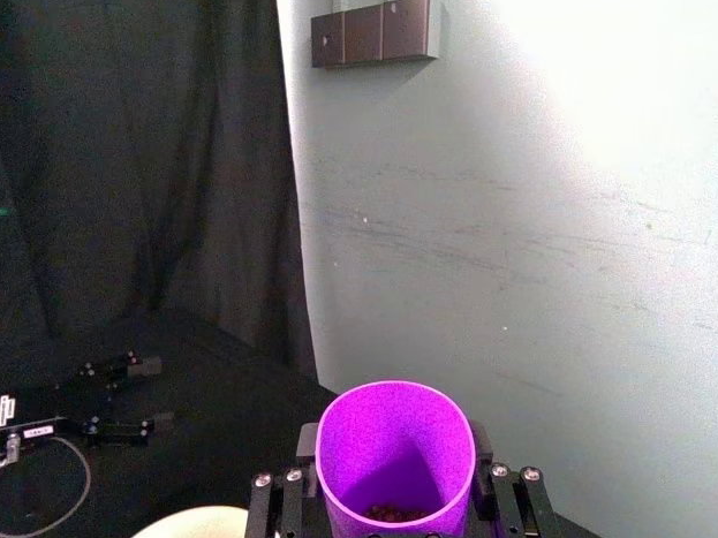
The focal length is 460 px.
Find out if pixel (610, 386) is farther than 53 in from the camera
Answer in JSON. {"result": false}
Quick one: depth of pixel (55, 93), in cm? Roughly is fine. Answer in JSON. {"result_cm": 72}
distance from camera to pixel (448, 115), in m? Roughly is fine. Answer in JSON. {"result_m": 0.75}
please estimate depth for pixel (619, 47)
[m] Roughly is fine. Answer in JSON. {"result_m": 0.57}
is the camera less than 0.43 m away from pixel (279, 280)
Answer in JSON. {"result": false}
